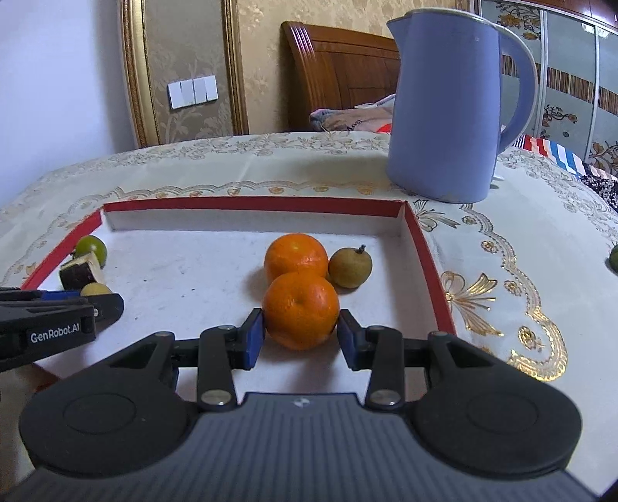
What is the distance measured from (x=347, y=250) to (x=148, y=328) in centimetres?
15.1

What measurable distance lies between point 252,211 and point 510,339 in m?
0.235

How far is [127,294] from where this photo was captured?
205 millimetres

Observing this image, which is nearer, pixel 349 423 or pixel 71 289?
pixel 349 423

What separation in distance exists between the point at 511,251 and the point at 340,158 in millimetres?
285

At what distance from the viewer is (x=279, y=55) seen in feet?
3.326

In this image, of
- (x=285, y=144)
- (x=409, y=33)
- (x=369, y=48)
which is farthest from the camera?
(x=369, y=48)

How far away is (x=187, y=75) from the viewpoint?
0.795m

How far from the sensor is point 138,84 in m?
0.693

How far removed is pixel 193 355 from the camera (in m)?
0.088

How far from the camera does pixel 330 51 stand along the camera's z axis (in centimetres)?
107.1

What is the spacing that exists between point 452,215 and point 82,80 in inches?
42.22

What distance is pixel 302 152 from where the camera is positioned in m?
0.456

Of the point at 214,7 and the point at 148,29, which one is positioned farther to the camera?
the point at 214,7

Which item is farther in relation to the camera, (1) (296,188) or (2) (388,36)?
(2) (388,36)

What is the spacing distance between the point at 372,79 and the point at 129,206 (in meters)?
1.401

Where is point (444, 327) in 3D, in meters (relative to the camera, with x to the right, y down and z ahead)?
(0.079, 0.045, 0.139)

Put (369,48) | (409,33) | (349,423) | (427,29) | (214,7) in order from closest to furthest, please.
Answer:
(349,423)
(427,29)
(409,33)
(214,7)
(369,48)

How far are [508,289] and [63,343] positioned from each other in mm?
300

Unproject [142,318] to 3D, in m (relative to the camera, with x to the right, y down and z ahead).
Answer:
(-0.116, 0.055, 0.185)

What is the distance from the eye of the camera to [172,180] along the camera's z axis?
1.310 feet

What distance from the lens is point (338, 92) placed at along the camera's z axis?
1.151 m

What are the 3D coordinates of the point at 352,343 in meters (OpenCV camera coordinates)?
(0.020, 0.038, 0.104)
